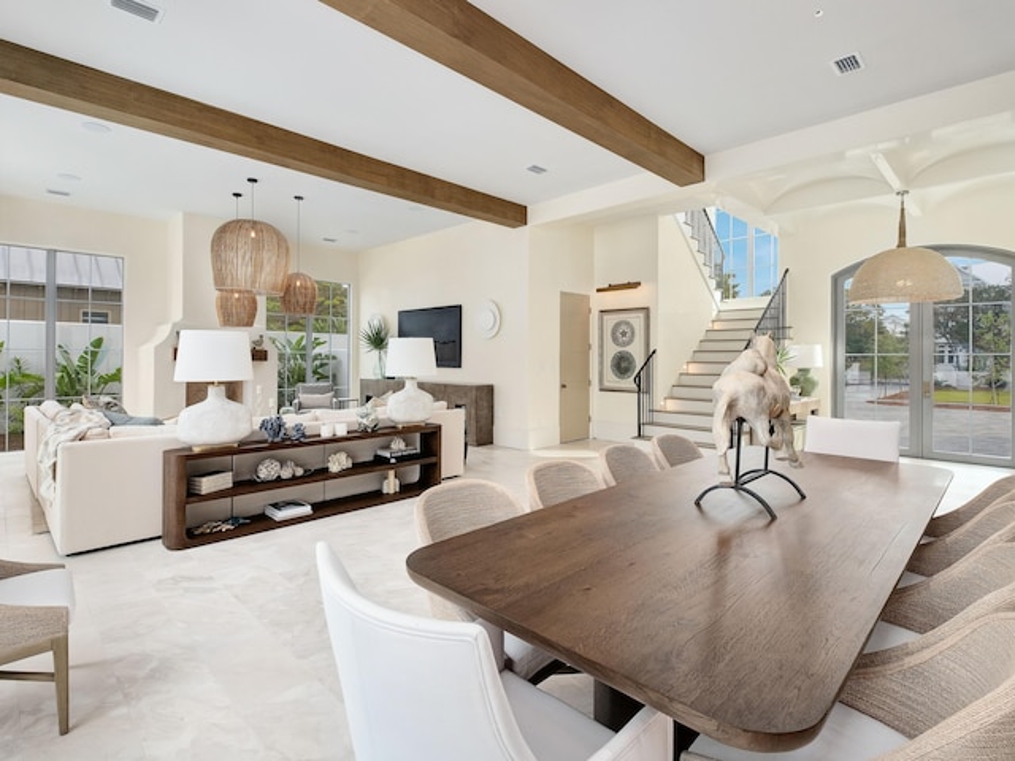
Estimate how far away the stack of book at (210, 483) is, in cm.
363.3
